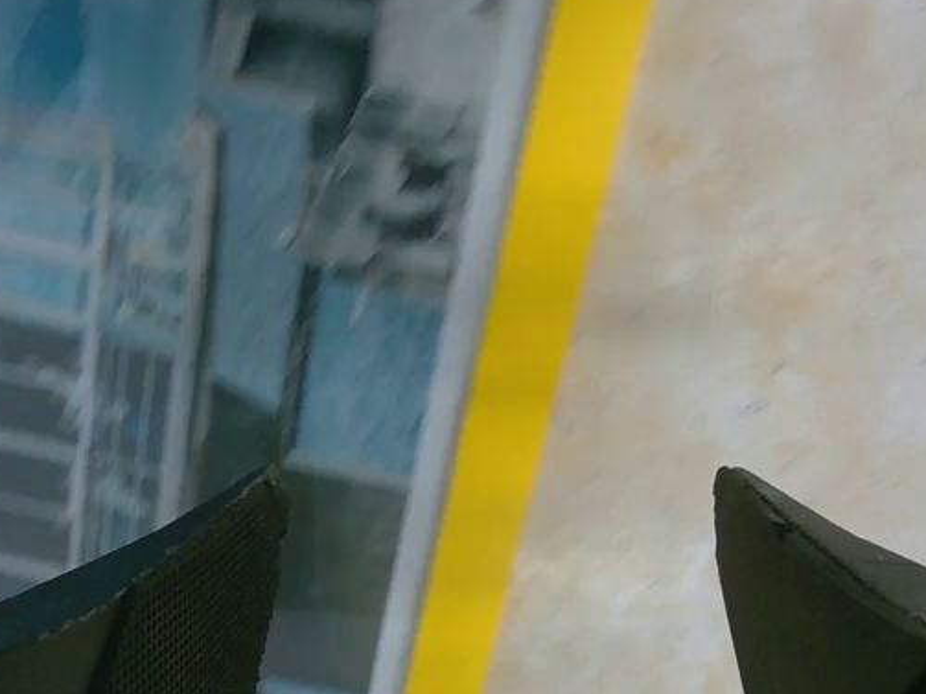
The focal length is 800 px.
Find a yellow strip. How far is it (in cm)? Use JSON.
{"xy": [599, 45], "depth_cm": 18.4}
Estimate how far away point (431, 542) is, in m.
0.213
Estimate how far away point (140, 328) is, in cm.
20.3
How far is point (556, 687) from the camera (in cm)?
22.5
